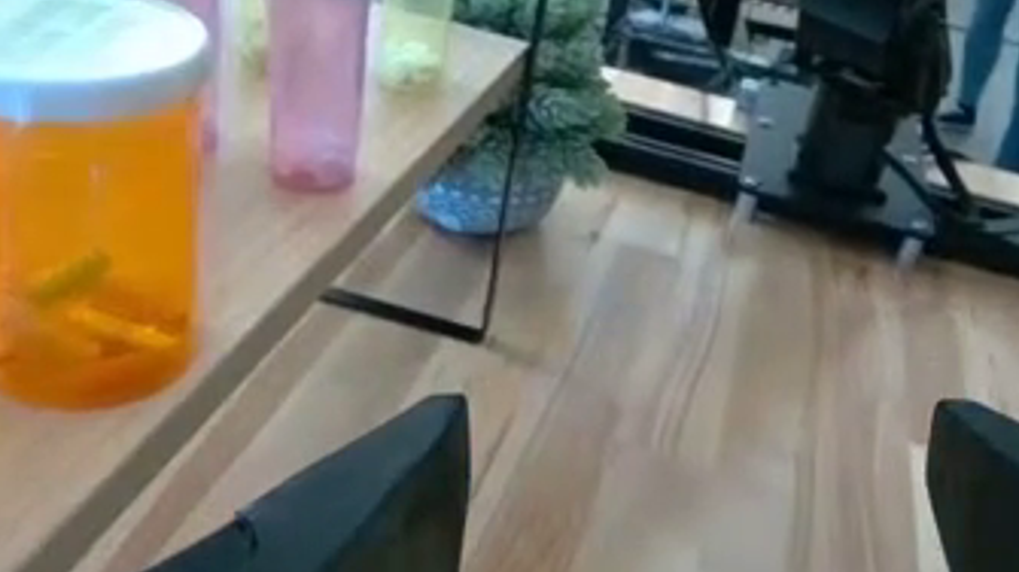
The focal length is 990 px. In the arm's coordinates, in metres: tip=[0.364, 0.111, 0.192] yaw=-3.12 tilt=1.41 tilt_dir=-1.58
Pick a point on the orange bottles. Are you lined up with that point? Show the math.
Orange bottles: at (62, 177)
Going straight down, the gripper lands: below the image
Gap right in the image ≈ -0.100 m
Gap up in the image ≈ 0.057 m
Image right, in the arm's axes = (cos(yaw), sin(yaw)) = (cos(-3.12), sin(-3.12)) = (-1.000, -0.022)
Image up, in the arm's axes = (-sin(yaw), cos(yaw)) = (0.022, -1.000)
Move = gap right * image right + gap up * image up = -0.100 * (-1.000, -0.022) + 0.057 * (0.022, -1.000) = (0.101, -0.055) m
Target = tip + move = (0.364, 0.111) + (0.101, -0.055) = (0.465, 0.056) m
Distance to move = sqrt(0.101^2 + (-0.055)^2) = 0.115 m
Lined up (within 0.02 m)? 0.115 >= 0.02, so no
